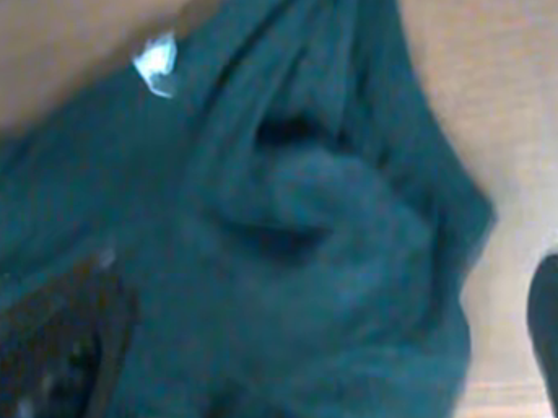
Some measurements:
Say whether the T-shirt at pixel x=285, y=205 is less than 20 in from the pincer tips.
Yes.
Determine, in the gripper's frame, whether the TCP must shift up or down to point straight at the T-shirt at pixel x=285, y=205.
Down.
